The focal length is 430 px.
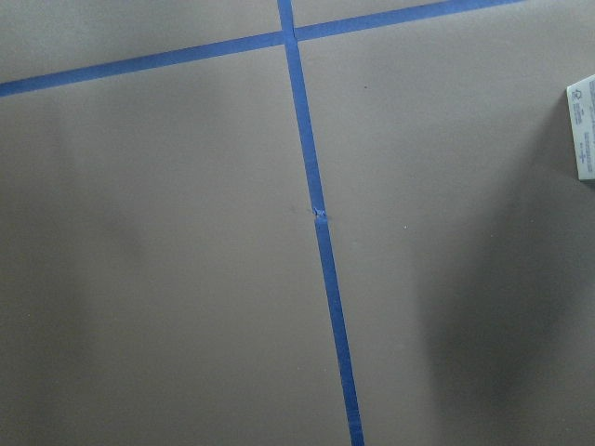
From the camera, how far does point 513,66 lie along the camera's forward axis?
31.5cm

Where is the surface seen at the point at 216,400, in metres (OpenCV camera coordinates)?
(-0.064, 0.136, 0.336)

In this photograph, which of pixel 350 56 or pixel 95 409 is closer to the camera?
pixel 350 56

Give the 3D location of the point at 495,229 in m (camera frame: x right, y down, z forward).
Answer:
(0.148, 0.003, 0.323)

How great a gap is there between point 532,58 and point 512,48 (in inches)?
0.62

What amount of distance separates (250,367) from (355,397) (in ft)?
0.277

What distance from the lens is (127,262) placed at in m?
0.331

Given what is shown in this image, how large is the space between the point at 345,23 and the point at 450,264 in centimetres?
19.5

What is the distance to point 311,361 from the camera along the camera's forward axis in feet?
1.092

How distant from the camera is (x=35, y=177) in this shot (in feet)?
1.079

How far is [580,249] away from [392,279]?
0.141 metres

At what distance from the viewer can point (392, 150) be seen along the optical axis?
1.055ft

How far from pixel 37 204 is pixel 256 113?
0.181 meters

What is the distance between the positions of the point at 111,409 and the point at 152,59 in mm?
272

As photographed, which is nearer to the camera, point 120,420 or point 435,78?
point 435,78

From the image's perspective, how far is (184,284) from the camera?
0.331 metres

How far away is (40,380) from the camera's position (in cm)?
33.9

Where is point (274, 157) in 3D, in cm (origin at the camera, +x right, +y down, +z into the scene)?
(-1.7, -5.1, 32.4)

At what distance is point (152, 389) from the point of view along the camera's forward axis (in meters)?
0.337

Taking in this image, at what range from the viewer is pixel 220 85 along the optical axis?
1.055 ft

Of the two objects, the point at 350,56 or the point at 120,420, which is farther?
the point at 120,420
